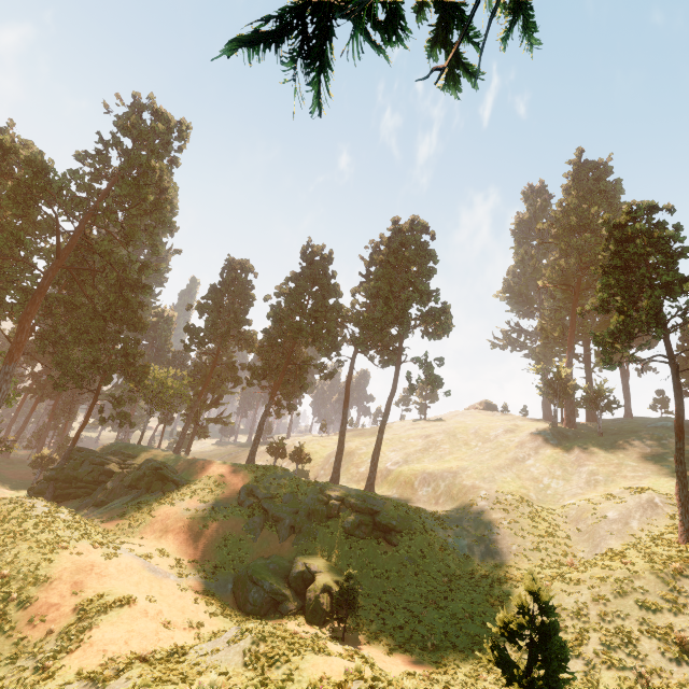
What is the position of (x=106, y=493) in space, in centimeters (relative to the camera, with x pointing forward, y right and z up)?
(3572, -2472, -1546)

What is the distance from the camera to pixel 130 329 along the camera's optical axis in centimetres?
4462

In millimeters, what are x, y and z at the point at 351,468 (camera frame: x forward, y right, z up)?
(48281, 981, -17427)

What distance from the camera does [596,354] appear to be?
56.0 m

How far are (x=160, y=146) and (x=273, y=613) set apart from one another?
56.9 metres

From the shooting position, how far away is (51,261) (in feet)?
154

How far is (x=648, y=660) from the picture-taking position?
14.7m

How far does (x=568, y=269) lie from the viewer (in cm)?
6231

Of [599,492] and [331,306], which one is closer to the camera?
[599,492]

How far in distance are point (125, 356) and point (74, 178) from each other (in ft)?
73.2

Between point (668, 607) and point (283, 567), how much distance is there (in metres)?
21.8

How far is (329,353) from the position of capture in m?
46.8

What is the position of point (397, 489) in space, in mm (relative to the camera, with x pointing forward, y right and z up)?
(40406, 6250, -16983)

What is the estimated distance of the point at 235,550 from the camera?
1057 inches

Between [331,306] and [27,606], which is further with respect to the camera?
[331,306]

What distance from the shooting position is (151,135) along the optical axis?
4766 centimetres

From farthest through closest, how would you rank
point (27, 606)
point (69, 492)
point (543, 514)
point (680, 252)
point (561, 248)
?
point (561, 248)
point (69, 492)
point (543, 514)
point (680, 252)
point (27, 606)

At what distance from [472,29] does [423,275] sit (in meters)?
33.1

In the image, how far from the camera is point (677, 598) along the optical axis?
16.9 metres

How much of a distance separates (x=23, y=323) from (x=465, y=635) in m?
47.0

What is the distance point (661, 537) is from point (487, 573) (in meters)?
11.2

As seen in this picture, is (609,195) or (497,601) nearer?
(497,601)

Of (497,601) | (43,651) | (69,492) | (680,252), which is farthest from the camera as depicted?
(69,492)
